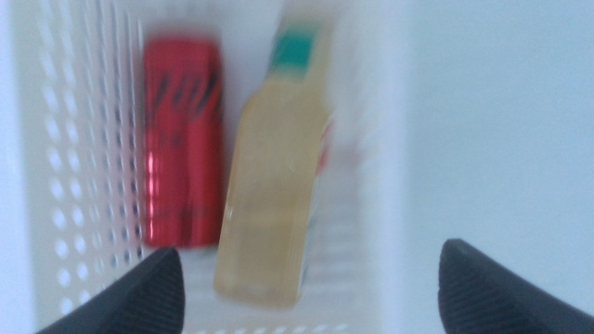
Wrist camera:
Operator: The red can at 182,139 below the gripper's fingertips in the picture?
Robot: no
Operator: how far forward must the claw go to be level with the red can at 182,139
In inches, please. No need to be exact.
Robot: 6 in
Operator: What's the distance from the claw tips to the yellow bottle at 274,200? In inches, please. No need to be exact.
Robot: 5 in
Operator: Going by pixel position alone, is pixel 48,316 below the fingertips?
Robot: yes
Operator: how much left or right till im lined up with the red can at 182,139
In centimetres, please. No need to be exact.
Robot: left: 7 cm
